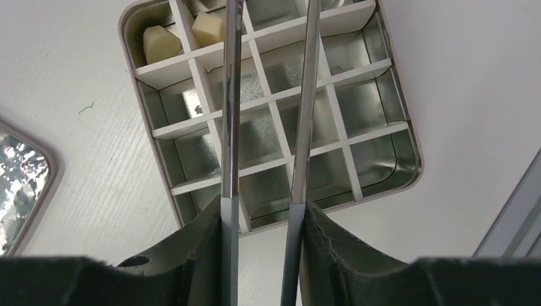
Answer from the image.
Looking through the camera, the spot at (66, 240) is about 29.0 centimetres away.
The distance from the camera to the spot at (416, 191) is 28.5 centimetres.
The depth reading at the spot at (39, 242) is 29.0 centimetres.
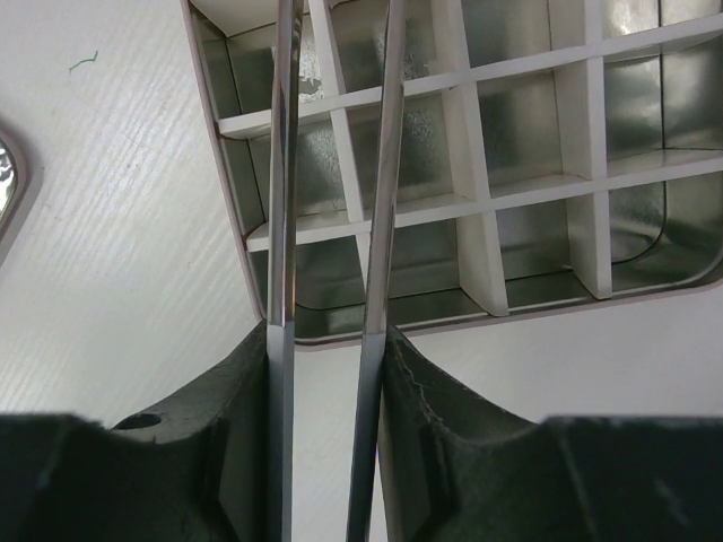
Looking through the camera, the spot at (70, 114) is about 22.3 centimetres away.
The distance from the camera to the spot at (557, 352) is 25.2 centimetres.
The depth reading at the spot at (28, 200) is 23.3 centimetres.
